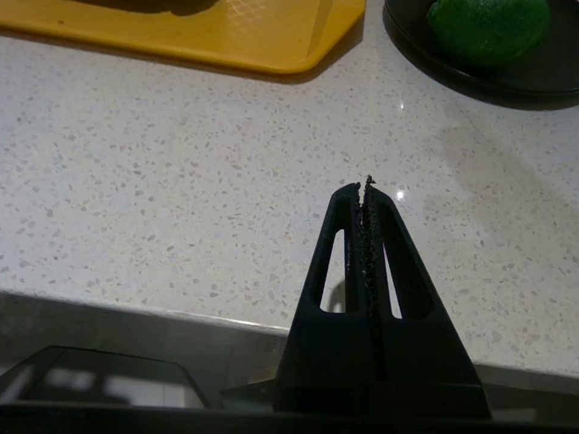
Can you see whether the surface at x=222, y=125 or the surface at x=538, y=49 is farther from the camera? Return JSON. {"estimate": "surface at x=538, y=49"}
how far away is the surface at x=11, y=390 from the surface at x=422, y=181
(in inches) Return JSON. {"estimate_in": 32}
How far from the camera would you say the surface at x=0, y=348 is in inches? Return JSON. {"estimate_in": 39}
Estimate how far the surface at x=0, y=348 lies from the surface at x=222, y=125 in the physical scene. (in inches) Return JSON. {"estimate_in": 41}
